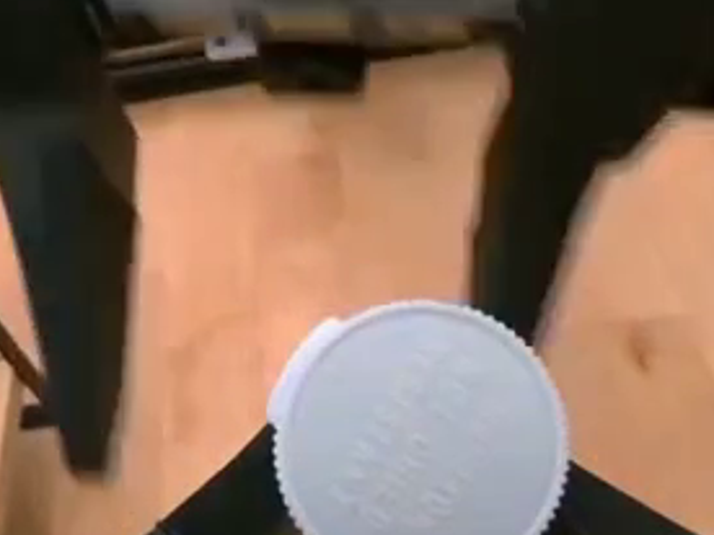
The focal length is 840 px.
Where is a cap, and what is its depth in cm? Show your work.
Location: (415, 404)
Opposite edges: (275, 464), (565, 431)
Size in pixels = √((565 − 275)² + (464 − 431)²) = 292 px
Actual size ≈ 2.4 cm
Distance from the camera = focal length × actual size / size in pixels = 840 × 2.4 / 292 = 6.9 cm
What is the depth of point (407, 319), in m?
0.07
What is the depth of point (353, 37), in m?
0.14
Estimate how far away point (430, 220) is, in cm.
41.4
